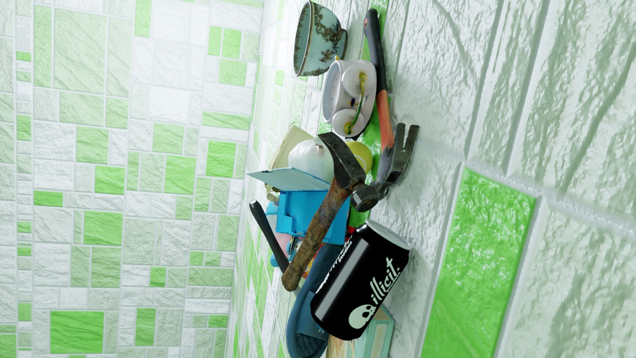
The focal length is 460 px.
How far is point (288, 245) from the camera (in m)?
1.14
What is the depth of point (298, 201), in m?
0.76
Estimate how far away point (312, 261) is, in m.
0.92
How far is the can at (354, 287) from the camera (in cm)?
60.1
